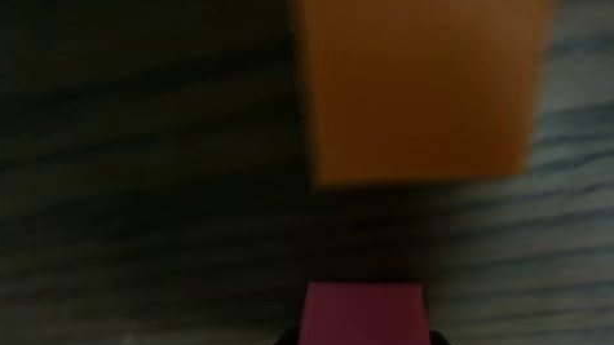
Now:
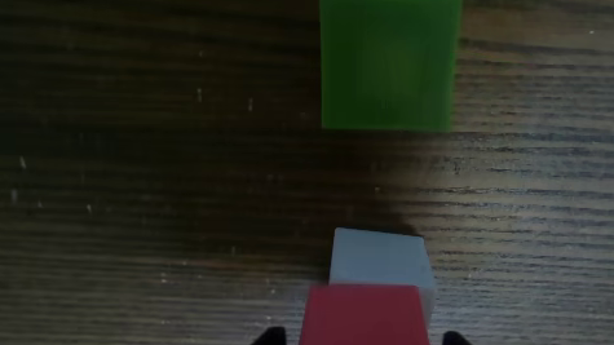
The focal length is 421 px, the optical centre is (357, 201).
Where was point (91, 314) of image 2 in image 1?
out of view
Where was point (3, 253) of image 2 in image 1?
out of view
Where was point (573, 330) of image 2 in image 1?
out of view
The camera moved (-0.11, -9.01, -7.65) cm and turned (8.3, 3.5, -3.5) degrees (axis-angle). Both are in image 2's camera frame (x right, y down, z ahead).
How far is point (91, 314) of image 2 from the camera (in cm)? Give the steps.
Match in image 1: out of view, so can't triangulate
Depth ≈ 13.2 cm
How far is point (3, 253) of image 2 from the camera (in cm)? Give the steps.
Match in image 1: out of view, so can't triangulate
Depth ≈ 12.3 cm
